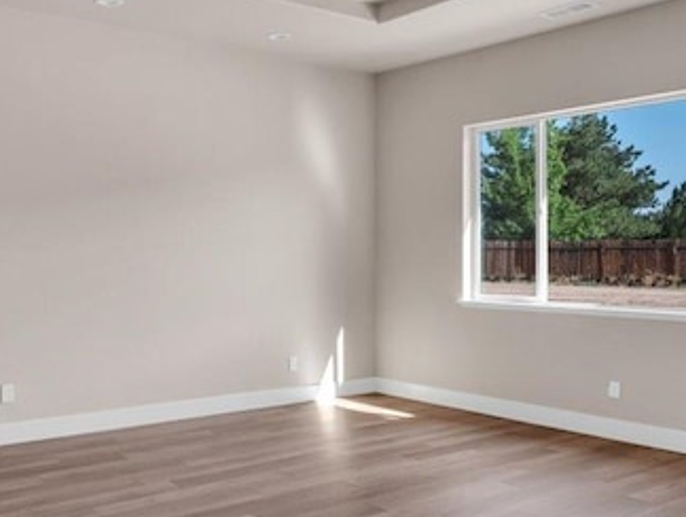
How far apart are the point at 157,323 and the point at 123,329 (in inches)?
11.6

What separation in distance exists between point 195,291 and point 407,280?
2.06 meters

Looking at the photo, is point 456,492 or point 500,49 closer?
point 456,492

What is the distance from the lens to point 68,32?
5.18 metres

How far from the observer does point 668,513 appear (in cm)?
415

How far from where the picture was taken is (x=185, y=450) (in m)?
4.96

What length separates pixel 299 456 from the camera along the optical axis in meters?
4.95

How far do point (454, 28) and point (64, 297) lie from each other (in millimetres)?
3430

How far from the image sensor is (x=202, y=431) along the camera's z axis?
5502 mm

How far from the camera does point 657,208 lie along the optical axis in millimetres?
5739

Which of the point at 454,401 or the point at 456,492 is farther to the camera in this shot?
the point at 454,401

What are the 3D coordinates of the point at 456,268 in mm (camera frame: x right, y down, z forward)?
(918, 80, 6755)

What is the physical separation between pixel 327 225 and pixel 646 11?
2.87 metres

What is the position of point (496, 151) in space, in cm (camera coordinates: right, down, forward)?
(122, -88, 664)

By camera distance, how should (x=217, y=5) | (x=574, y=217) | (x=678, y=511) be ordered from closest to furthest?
(x=678, y=511) < (x=217, y=5) < (x=574, y=217)

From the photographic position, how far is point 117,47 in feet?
17.9

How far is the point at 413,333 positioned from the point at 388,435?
62.2 inches

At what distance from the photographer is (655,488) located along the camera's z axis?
4589 millimetres

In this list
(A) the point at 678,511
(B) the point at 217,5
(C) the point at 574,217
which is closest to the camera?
(A) the point at 678,511

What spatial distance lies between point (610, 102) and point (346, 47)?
1.97 metres

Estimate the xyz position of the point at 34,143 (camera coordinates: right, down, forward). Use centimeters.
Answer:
(-210, -79, 502)

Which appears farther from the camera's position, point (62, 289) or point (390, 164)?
point (390, 164)

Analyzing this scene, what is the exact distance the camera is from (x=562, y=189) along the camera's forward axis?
6.30 m
